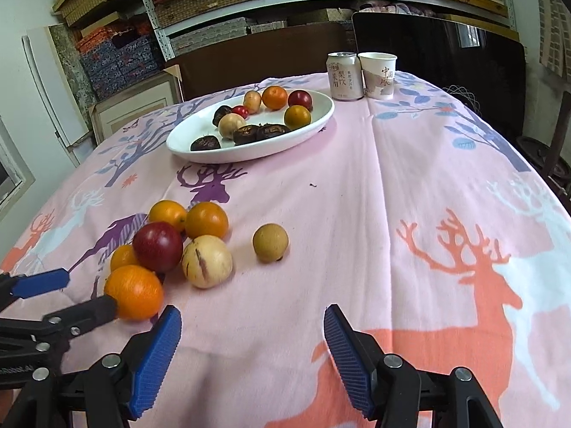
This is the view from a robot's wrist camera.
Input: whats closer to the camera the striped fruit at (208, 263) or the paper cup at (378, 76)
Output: The striped fruit is nearer the lens.
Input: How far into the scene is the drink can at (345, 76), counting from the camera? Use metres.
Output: Depth: 0.375 m.
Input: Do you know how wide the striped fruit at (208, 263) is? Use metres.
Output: Something like 0.038 m.
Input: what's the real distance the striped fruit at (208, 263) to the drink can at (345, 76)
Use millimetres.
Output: Looks like 410 mm.
